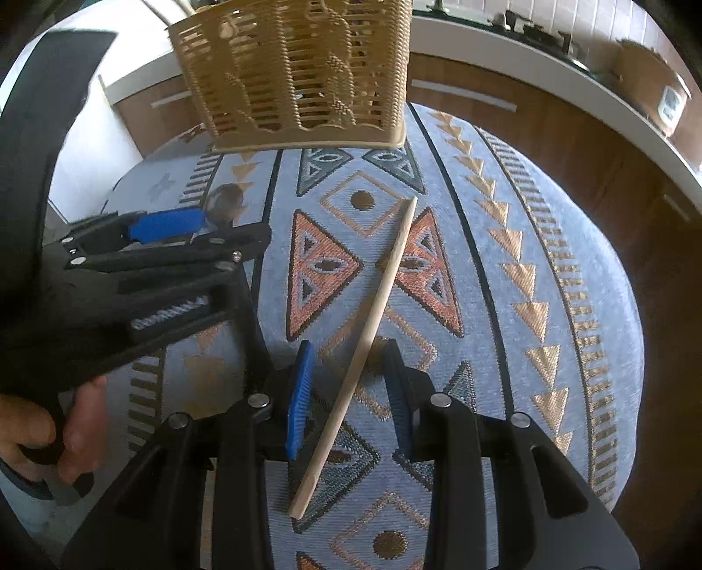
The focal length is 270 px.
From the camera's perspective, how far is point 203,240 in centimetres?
10.2

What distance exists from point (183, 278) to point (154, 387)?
0.319 feet

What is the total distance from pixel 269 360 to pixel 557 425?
164 mm

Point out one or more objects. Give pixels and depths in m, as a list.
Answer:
- basket (298, 70): 0.144 m

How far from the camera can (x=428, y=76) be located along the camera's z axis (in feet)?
0.82

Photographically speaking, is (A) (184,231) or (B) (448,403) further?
(A) (184,231)

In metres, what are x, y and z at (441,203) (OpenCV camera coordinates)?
(0.063, -0.057, 0.172)

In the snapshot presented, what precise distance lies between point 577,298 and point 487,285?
7.5cm

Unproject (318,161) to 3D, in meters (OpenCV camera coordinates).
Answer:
(-0.026, -0.100, 0.199)

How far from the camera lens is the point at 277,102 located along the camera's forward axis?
0.17m

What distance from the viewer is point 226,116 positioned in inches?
7.21

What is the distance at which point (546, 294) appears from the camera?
0.14m

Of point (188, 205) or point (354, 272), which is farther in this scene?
point (188, 205)

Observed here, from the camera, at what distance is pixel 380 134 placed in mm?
192

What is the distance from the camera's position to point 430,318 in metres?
0.14

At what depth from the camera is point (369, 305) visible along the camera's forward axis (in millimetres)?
141

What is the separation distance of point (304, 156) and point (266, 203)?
0.06 metres

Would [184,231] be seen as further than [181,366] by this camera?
Yes
